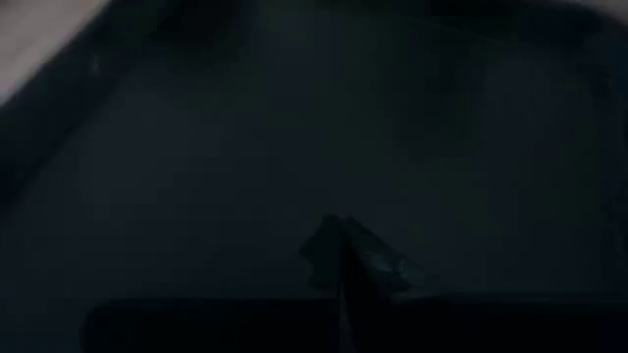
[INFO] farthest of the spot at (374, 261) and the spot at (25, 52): The spot at (25, 52)
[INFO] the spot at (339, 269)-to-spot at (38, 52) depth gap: 16cm
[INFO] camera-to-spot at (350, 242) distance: 8cm
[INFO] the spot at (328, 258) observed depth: 7cm
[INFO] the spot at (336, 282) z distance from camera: 6cm
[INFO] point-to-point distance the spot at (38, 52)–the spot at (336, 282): 28cm
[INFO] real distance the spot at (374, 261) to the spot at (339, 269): 1cm
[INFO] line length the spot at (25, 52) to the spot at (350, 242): 28cm
